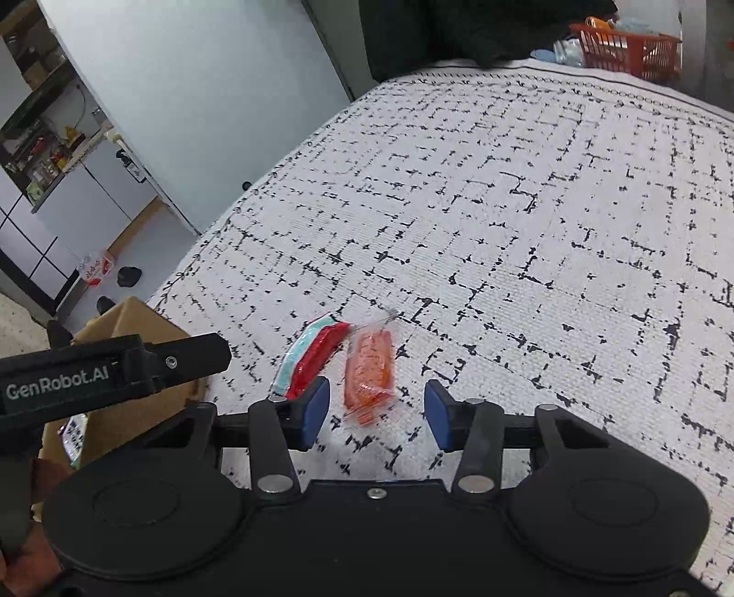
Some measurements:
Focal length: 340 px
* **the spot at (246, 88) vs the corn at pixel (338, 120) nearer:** not found
